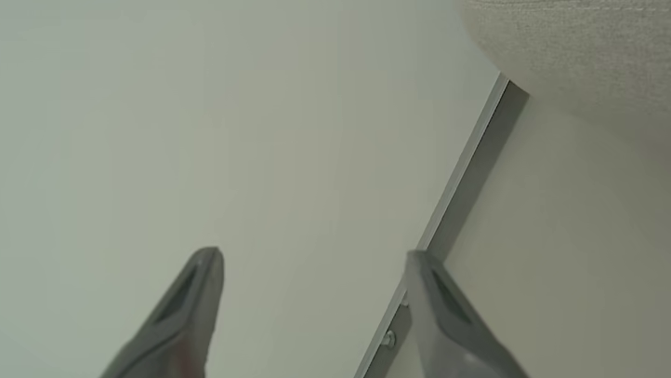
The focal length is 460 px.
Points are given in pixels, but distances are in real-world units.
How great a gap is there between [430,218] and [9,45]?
650 millimetres

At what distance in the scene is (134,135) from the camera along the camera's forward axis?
611 mm

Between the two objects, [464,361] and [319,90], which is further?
[319,90]

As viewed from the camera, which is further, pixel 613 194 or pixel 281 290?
pixel 281 290

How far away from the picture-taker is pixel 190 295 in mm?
90

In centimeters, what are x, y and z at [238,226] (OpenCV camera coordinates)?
(-15.1, 5.9, 69.9)

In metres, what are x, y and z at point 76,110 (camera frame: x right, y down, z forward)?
(-0.339, -0.103, 0.578)

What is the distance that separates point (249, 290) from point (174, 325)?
0.69 metres

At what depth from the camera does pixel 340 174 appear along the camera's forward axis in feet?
2.33

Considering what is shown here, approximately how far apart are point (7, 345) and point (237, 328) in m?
0.37

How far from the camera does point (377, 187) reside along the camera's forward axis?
0.73 m

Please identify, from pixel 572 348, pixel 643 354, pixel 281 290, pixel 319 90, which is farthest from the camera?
pixel 281 290

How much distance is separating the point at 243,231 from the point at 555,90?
487 mm

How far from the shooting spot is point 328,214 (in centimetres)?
73.1

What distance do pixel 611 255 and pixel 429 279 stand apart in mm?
554

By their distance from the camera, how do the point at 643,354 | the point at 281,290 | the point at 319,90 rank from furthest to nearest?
the point at 281,290 > the point at 319,90 > the point at 643,354

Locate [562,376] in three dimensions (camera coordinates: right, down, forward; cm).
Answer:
(28.1, 23.2, 56.8)

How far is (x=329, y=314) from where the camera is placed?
0.80 meters

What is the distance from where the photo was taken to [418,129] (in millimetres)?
716

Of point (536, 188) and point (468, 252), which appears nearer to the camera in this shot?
point (536, 188)

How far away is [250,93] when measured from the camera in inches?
24.96

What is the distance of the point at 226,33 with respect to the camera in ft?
1.97

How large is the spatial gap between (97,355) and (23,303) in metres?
0.14
